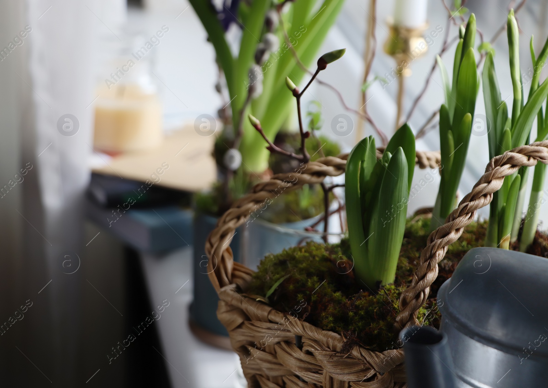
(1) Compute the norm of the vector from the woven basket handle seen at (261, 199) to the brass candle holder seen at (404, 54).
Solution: Approximately 260 mm.
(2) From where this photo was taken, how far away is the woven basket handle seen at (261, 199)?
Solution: Approximately 408 mm.
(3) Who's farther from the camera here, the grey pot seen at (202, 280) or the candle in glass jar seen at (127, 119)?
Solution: The candle in glass jar.
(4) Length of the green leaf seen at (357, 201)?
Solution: Approximately 86 mm.
